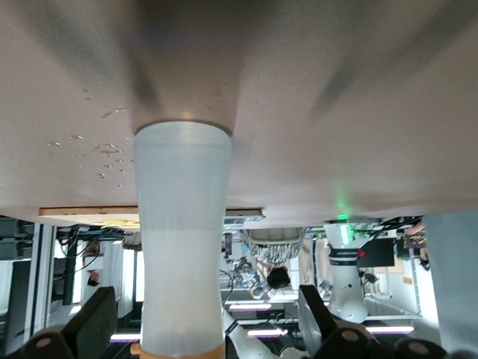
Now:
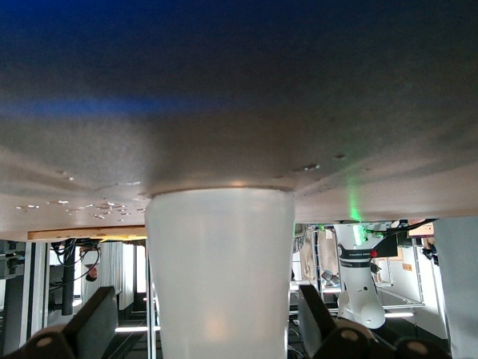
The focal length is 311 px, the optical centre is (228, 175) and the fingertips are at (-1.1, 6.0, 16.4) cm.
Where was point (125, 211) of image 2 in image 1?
[122, 165]
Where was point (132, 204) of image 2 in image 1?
[126, 149]
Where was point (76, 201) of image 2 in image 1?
[89, 139]
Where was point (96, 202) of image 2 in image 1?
[101, 141]
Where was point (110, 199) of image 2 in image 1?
[111, 137]
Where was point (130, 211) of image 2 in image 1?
[125, 163]
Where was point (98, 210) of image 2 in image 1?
[102, 158]
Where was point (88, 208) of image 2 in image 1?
[95, 154]
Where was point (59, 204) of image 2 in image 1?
[77, 142]
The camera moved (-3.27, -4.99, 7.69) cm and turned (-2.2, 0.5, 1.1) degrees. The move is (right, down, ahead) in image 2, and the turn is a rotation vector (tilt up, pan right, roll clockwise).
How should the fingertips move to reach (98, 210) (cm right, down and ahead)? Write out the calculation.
Same point in image 1: (102, 158)
Lens distortion: small
Corrected for the turn = (102, 158) rotated by (2.2, -0.5, -1.1) degrees = (98, 148)
Shift in y = 148 - 210 = -62 px
Pixels from centre = 148 - 175 = -27 px
Depth = (focal length * move down - pixels from centre * move ahead) / shift = (311 * (-4.99) - (-27) * 7.69) / (-62) = (-1551.89 - (-207.63)) / (-62) = -1344.26 / (-62) = 21.7 cm
Right of the camera = (x - centre x) * depth / focal length = (98 - 228) * 21.7 / 311 = -9.1 cm
Down from the camera = (y - centre y) * depth / focal length = (210 - 175) * 21.7 / 311 = 2.4 cm
Offset = (right, down, depth) - fingertips = (-9.1, 2.4, 21.7) - (-1.1, 6.0, 16.4) = (-8.0, -3.6, 5.3) cm
Is that point where the fingertips would close? no
